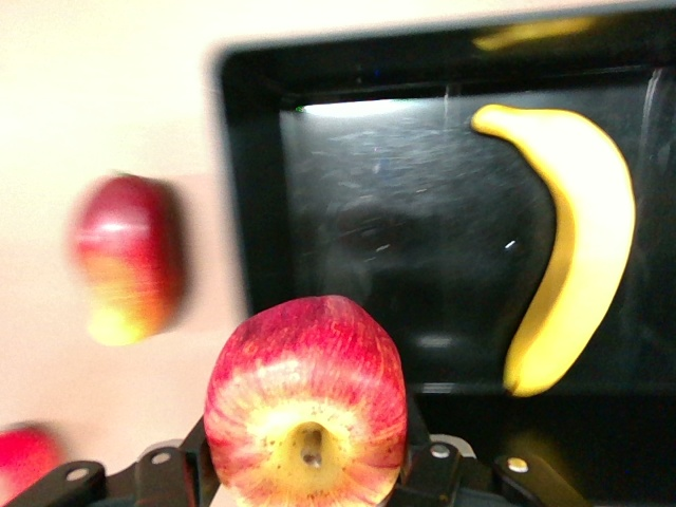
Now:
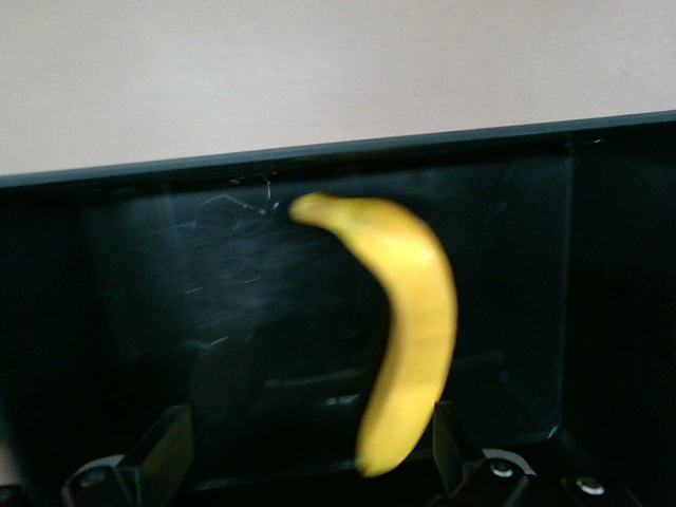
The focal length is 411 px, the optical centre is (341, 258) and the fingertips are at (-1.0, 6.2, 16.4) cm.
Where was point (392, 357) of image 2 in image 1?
[555, 272]
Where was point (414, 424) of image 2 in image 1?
[575, 340]
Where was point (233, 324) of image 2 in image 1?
[394, 234]
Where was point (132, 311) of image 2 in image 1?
[308, 212]
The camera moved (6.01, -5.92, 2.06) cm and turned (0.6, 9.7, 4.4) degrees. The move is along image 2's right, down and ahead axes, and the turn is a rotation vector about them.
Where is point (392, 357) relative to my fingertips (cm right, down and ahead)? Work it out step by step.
In image 1: (555, 272)
Lens distortion: small
Without the rotation = (555, 272) rotated by (-0.6, -9.7, -4.4) degrees = (474, 262)
Disparity in y = 262 − 357 = -95 px
Pixels from centre = 262 − 258 = 4 px
Depth = (focal length × move down − pixels from centre × move ahead) / disparity = (411 × (-5.92) − 4 × 2.06) / (-95) = (-2433.12 − 8.24) / (-95) = -2441.36 / (-95) = 25.7 cm
Right of the camera = (x − centre x) × depth / focal length = (392 − 341) × 25.7 / 411 = 3.2 cm
Down from the camera = (y − centre y) × depth / focal length = (357 − 258) × 25.7 / 411 = 6.2 cm
From the fingertips = (right, down, depth) − fingertips = (3.2, 6.2, 25.7) − (-1.0, 6.2, 16.4) = (4.2, 0.0, 9.3) cm
If I closed now, would that point be between the fingertips? no
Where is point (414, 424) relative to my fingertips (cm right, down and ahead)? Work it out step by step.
In image 1: (575, 340)
Lens distortion: small
Without the rotation = (575, 340) rotated by (-0.6, -9.7, -4.4) degrees = (496, 324)
Disparity in y = 324 − 424 = -100 px
Pixels from centre = 324 − 258 = 66 px
Depth = (focal length × move down − pixels from centre × move ahead) / disparity = (411 × (-5.92) − 66 × 2.06) / (-100) = (-2433.12 − 135.96) / (-100) = -2569.08 / (-100) = 25.7 cm
Right of the camera = (x − centre x) × depth / focal length = (414 − 341) × 25.7 / 411 = 4.6 cm
Down from the camera = (y − centre y) × depth / focal length = (424 − 258) × 25.7 / 411 = 10.4 cm
From the fingertips = (right, down, depth) − fingertips = (4.6, 10.4, 25.7) − (-1.0, 6.2, 16.4) = (5.6, 4.2, 9.3) cm
If I closed now, would that point be between the fingertips? no
